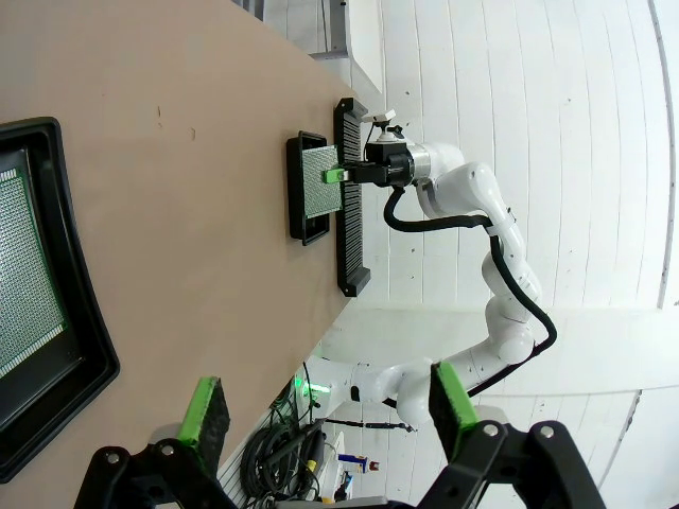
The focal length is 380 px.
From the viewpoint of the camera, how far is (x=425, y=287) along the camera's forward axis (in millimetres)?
2099

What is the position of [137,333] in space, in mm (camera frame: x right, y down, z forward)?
(-176, 65, 301)

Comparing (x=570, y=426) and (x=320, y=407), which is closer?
(x=320, y=407)

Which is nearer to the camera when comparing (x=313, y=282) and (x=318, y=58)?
(x=313, y=282)

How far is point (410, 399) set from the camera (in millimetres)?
969

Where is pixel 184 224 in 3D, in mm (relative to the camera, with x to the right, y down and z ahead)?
(-156, -35, 366)

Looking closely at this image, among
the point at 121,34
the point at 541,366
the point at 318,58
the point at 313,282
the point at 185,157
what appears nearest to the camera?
the point at 121,34

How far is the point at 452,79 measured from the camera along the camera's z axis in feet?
6.06

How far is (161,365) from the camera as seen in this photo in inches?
13.09

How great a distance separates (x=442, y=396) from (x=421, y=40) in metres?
2.16

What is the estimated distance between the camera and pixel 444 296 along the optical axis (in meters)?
2.08

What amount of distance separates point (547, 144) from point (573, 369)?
1298 mm

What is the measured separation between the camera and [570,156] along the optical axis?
1.76 meters

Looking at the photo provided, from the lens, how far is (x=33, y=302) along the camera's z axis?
0.650 ft

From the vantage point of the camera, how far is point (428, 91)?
74.90 inches

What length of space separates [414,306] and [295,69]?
1.71 m

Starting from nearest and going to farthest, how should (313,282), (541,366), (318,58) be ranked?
(313,282) → (318,58) → (541,366)

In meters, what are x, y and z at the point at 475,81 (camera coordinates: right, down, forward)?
(0.737, -0.953, 1.816)

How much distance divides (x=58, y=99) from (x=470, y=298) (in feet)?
6.85

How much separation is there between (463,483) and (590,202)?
7.255 feet

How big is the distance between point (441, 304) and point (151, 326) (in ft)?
6.34

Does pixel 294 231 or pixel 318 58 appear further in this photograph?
pixel 318 58

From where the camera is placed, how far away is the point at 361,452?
7.937 ft
